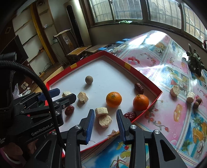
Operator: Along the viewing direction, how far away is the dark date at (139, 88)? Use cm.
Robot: Around 17.8 cm.
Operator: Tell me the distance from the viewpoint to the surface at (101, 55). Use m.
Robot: It's 0.297 m away.
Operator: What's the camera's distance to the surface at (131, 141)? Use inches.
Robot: Depth: 2.5 in.
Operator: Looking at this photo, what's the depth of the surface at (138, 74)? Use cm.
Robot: 19.7 cm.
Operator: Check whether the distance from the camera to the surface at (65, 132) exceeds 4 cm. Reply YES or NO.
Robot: YES
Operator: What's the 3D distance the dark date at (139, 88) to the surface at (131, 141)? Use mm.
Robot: About 140 mm, straight-line.
